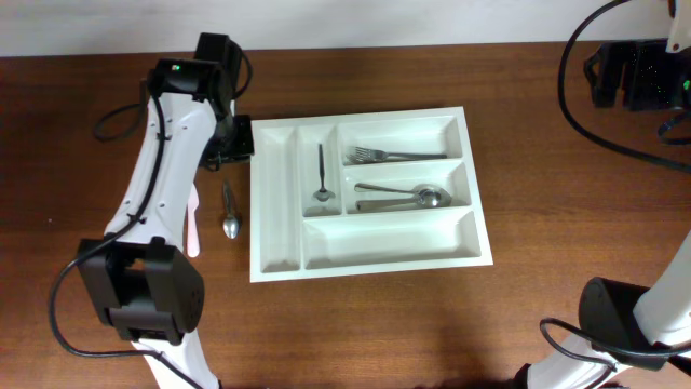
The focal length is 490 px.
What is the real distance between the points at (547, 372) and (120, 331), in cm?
52.2
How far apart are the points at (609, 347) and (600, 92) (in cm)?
25.5
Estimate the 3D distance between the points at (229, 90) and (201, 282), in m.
0.234
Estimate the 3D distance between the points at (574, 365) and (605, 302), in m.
0.127
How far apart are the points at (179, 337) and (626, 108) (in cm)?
51.4
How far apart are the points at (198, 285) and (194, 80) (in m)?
0.227
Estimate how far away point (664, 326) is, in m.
0.413
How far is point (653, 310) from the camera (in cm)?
43.0
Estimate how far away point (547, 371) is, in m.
0.643
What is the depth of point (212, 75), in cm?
55.6
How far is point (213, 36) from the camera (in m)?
0.642
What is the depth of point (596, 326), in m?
0.493
